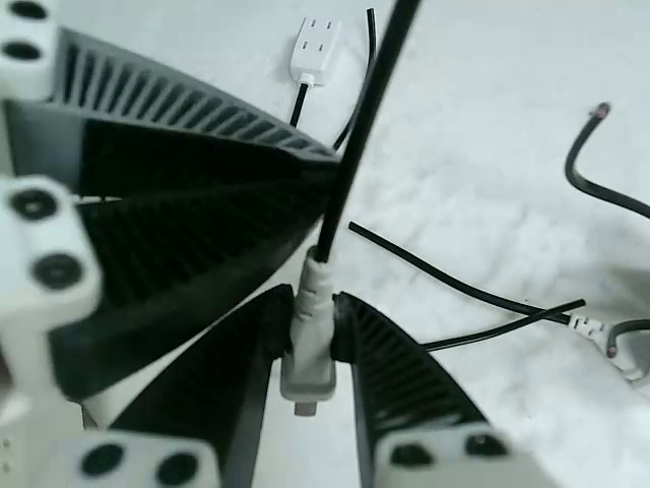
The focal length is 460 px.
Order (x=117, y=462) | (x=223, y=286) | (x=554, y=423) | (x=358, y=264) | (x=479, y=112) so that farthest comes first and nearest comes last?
1. (x=479, y=112)
2. (x=358, y=264)
3. (x=554, y=423)
4. (x=223, y=286)
5. (x=117, y=462)

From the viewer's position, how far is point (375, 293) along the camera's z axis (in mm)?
262

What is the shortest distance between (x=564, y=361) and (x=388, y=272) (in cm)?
10.2

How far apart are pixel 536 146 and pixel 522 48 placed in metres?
0.092

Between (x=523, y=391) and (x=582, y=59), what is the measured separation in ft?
0.805

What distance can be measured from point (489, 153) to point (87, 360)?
0.276 m

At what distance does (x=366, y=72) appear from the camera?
0.341 m

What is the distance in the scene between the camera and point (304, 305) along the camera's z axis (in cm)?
11.8

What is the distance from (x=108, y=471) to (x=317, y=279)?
0.194ft

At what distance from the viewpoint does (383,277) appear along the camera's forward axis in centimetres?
26.6

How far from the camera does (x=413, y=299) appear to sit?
25.8 centimetres

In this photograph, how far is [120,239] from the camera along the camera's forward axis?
3.42 inches

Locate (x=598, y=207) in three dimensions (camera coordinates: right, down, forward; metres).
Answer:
(0.160, -0.022, 0.277)

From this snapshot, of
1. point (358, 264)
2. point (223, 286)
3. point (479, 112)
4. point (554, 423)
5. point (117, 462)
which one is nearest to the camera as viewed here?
point (117, 462)

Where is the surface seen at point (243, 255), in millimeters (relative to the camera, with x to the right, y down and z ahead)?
(-19, 2, 98)

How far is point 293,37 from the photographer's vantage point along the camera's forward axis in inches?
14.32

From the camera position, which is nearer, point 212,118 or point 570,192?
point 212,118

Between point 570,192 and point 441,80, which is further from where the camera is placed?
point 441,80

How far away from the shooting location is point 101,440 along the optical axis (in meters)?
0.075

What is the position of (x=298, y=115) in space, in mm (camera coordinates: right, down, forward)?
(-25, -91, 324)

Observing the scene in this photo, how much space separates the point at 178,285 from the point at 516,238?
230mm

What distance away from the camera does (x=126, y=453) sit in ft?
0.238
